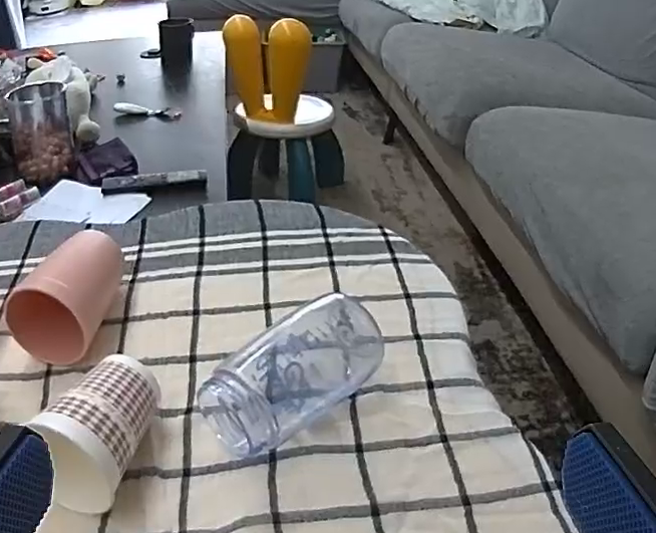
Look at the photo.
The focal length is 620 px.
Of pixel <11, 419> and pixel <100, 331>, which sits deeper in the scene? pixel <100, 331>
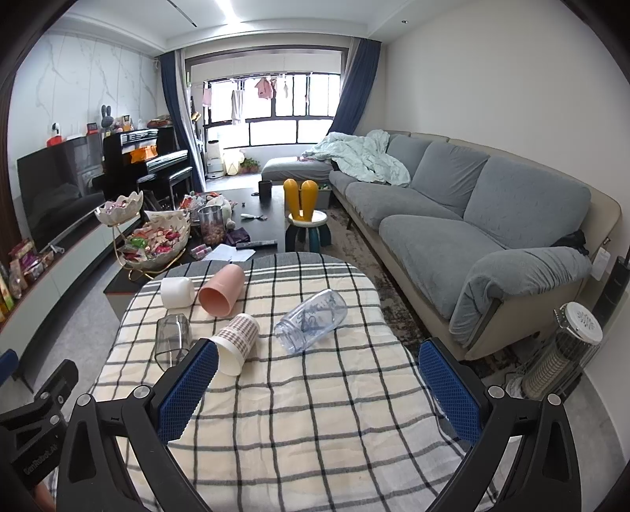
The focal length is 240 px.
Of pixel <160, 315> and pixel <418, 448>, which sits deeper in the scene? pixel <160, 315>
